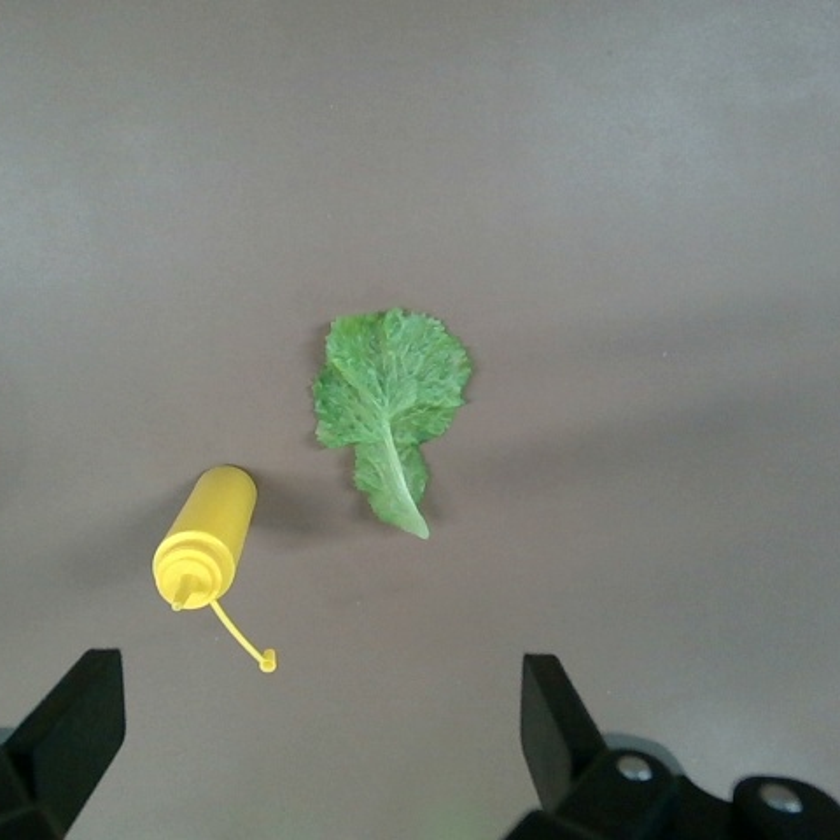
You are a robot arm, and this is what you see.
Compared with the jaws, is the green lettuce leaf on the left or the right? right
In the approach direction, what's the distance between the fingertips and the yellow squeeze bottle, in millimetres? 221 mm
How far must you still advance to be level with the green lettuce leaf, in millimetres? 342 mm
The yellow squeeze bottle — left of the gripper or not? yes
